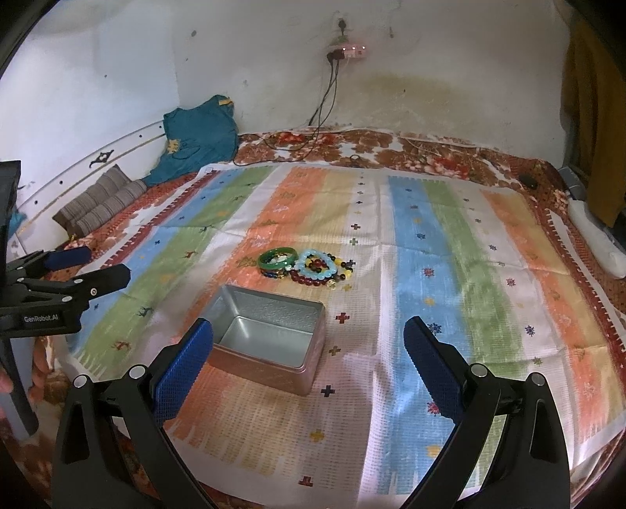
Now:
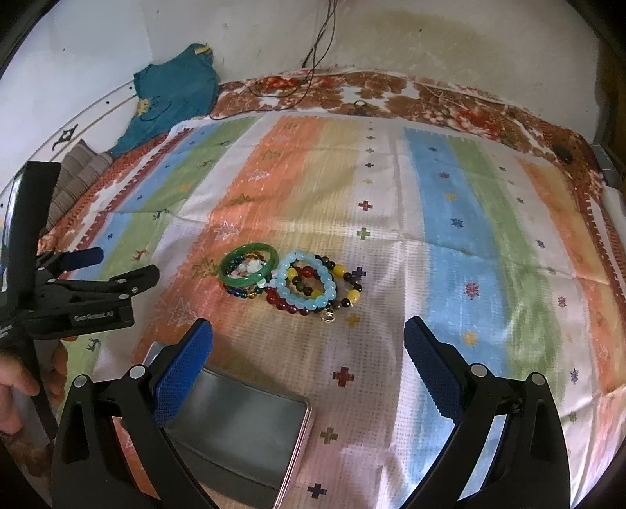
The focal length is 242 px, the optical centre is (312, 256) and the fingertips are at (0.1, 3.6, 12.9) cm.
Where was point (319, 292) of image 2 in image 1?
[326, 269]
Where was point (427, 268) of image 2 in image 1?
[395, 259]
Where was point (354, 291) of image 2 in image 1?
[348, 270]
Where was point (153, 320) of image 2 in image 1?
[207, 290]
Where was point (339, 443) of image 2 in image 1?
[342, 353]
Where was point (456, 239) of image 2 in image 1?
[418, 244]
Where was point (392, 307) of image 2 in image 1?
[372, 281]
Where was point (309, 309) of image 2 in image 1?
[320, 279]
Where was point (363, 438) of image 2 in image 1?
[357, 348]
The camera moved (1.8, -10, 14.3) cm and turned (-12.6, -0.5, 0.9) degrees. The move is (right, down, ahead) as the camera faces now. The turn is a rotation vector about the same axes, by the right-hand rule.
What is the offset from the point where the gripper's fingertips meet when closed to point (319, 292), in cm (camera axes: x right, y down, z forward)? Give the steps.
Same point in image 1: (326, 269)
Lens distortion: small
With the camera's turn undone = (326, 269) rotated by (12.6, 0.5, -0.9) degrees = (328, 215)
Disparity in y = 215 - 292 = -77 px
Pixels from centre = 215 - 256 = -41 px
Depth = (focal length * move down - pixels from centre * move ahead) / disparity = (242 * (-10) - (-41) * 14.3) / (-77) = (-2420 - (-586.3)) / (-77) = -1833.7 / (-77) = 23.8 cm
Right of the camera = (x - centre x) * depth / focal length = (319 - 312) * 23.8 / 242 = 0.7 cm
Down from the camera = (y - centre y) * depth / focal length = (292 - 256) * 23.8 / 242 = 3.5 cm
From the fingertips = (right, down, depth) - fingertips = (0.7, 3.5, 23.8) - (0.1, 3.6, 12.9) = (0.6, -0.1, 10.9) cm
Would the fingertips close on that exact spot? no
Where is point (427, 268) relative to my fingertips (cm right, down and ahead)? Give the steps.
Same point in image 1: (395, 259)
Lens distortion: small
With the camera's turn undone = (395, 259) rotated by (12.6, 0.5, -0.9) degrees = (399, 204)
Disparity in y = 204 - 268 = -64 px
Pixels from centre = 204 - 256 = -52 px
Depth = (focal length * move down - pixels from centre * move ahead) / disparity = (242 * (-10) - (-52) * 14.3) / (-64) = (-2420 - (-743.6)) / (-64) = -1676.4 / (-64) = 26.2 cm
Right of the camera ≈ 13.6 cm
Down from the camera ≈ 1.4 cm
From the fingertips = (right, down, depth) - fingertips = (13.6, 1.4, 26.2) - (0.1, 3.6, 12.9) = (13.5, -2.2, 13.3) cm
Would the fingertips close on that exact spot? no
